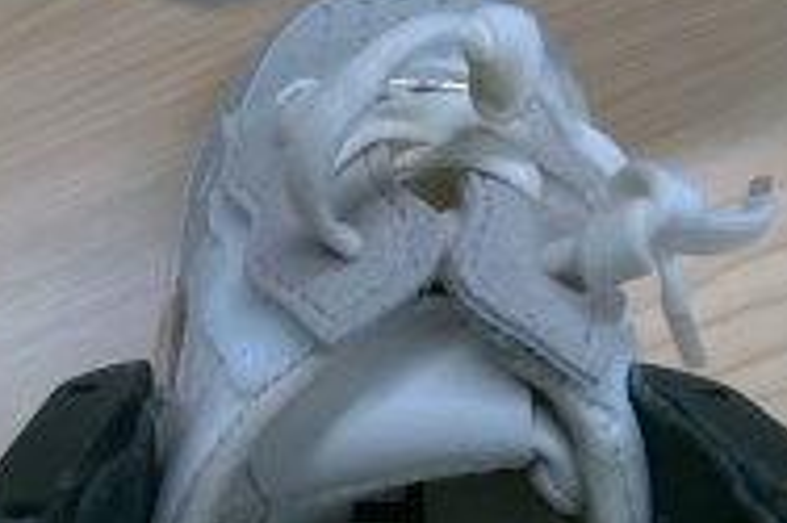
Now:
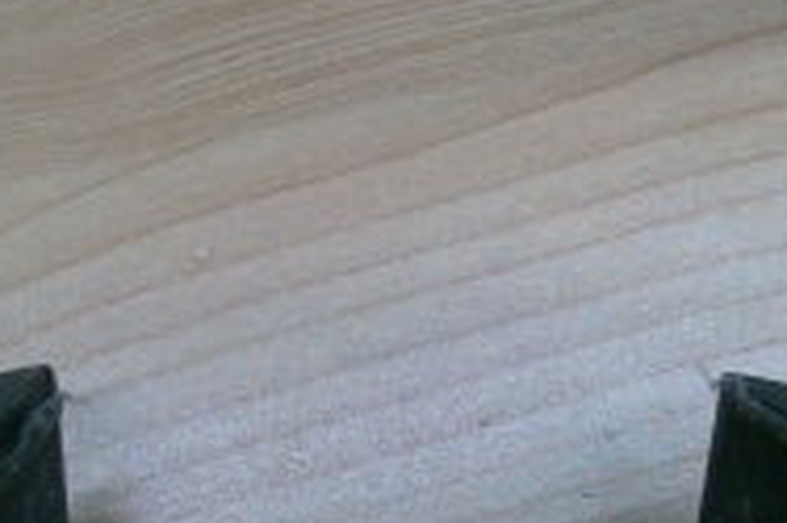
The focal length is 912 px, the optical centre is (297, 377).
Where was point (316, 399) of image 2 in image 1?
out of view
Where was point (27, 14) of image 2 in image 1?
out of view
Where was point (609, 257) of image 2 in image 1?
out of view
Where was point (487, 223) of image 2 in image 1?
out of view
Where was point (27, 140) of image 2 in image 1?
out of view
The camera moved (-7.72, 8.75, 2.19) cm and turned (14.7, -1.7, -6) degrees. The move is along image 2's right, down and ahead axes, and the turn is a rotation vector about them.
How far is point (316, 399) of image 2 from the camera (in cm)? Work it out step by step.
Match in image 1: out of view, so can't triangulate
Estimated depth ≈ 11.5 cm
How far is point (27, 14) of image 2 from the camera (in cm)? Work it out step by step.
Match in image 1: out of view, so can't triangulate
Estimated depth ≈ 14.9 cm
